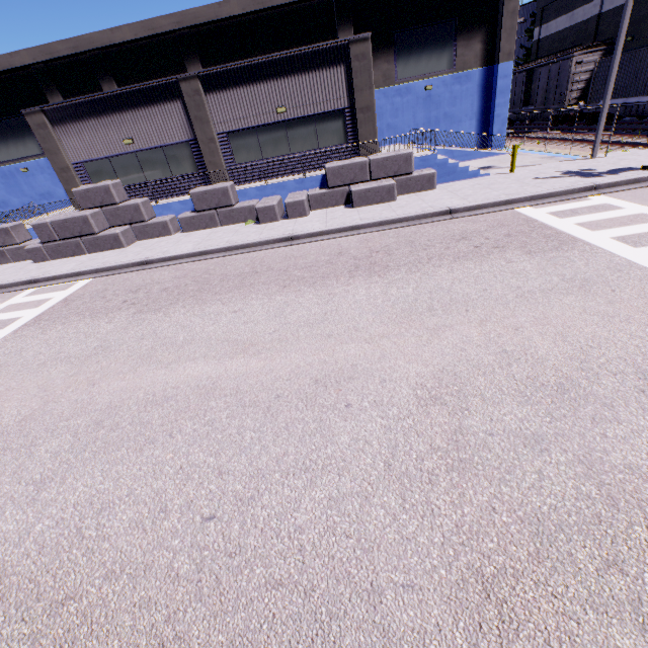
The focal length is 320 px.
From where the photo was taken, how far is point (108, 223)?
634 inches

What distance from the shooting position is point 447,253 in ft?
29.8

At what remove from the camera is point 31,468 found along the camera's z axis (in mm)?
4809

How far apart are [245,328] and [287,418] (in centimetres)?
312

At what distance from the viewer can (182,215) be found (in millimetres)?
15906

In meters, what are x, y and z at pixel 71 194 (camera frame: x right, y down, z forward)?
(-13.83, -7.07, 17.73)

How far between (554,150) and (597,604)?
24093 mm

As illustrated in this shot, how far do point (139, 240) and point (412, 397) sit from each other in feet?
54.9

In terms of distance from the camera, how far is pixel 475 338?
18.5 ft

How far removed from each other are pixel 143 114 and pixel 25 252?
30.8 ft

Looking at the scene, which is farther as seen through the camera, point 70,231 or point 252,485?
point 70,231

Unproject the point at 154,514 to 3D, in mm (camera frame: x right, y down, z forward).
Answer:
(-2013, 2265, 3846)

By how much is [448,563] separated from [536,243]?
333 inches

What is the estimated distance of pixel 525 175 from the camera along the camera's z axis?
14406mm

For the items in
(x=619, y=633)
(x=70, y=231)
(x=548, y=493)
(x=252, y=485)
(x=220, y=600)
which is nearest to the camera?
(x=619, y=633)

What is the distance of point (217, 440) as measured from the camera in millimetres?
4656

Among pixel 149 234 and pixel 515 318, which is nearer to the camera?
pixel 515 318

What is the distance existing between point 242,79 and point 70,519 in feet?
58.7

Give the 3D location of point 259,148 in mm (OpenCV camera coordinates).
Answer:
(-3333, -9107, 16797)

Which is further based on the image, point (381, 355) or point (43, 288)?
point (43, 288)

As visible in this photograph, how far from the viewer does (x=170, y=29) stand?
1984cm

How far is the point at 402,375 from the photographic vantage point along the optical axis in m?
5.18

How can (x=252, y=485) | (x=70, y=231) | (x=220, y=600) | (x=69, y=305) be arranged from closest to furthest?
(x=220, y=600) → (x=252, y=485) → (x=69, y=305) → (x=70, y=231)
